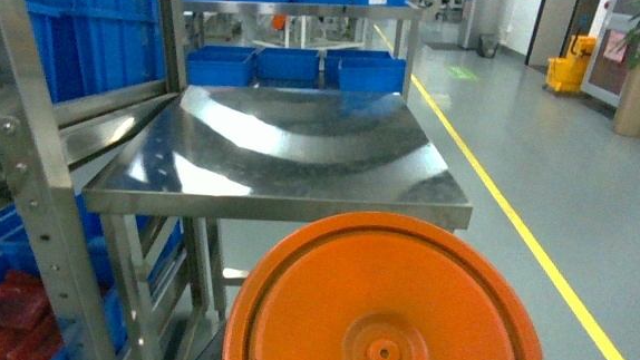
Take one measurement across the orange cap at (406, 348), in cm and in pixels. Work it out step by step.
Physical span ≈ 4.6 cm
Endpoints: (224, 348), (540, 348)
Span in pixels = 540 - 224 = 316 px
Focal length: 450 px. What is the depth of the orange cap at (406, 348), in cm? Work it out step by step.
Distance = focal length × physical span / span in pixels = 450 × 4.6 / 316 = 6.6 cm
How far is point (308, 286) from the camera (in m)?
0.07
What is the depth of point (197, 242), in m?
1.33
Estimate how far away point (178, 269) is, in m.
1.34
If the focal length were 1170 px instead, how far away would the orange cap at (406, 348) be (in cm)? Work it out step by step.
Distance = focal length × physical span / span in pixels = 1170 × 4.6 / 316 = 17.0 cm
